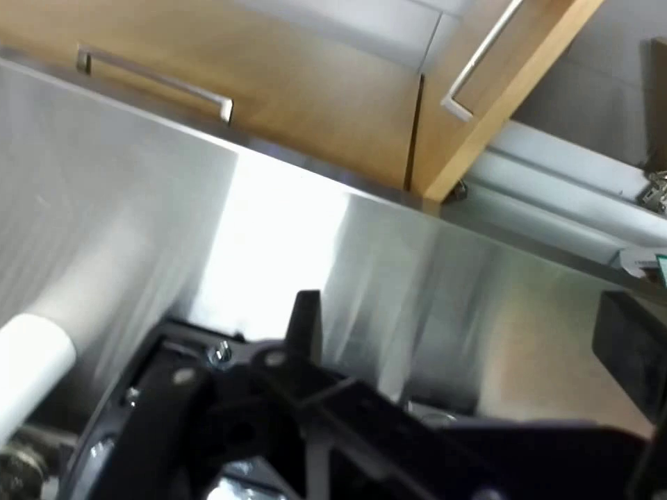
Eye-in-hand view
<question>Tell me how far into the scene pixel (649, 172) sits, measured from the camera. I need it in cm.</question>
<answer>107.9</answer>
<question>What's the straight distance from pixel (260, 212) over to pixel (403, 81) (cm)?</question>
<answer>62.2</answer>
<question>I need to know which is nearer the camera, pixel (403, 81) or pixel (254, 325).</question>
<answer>pixel (254, 325)</answer>
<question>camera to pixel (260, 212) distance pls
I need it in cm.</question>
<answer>50.8</answer>
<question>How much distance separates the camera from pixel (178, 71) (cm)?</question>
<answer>67.6</answer>
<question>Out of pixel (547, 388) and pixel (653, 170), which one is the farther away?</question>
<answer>pixel (653, 170)</answer>
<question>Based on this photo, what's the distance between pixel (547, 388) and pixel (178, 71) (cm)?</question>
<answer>59.6</answer>
